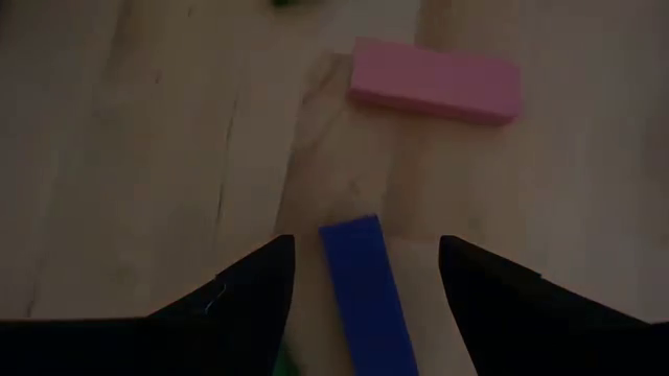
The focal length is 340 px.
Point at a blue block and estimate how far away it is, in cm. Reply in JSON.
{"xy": [364, 287], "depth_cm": 13.5}
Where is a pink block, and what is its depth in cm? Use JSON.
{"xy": [434, 77], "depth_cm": 14.8}
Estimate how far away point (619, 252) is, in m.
0.157
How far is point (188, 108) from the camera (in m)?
0.155
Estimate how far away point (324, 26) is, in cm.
16.3
